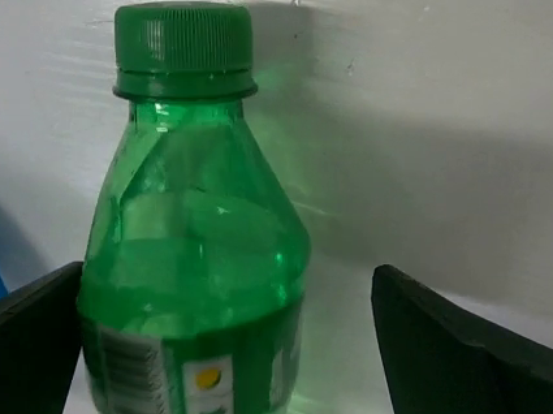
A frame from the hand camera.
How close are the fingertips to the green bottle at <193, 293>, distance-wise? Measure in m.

I estimate 0.042 m.

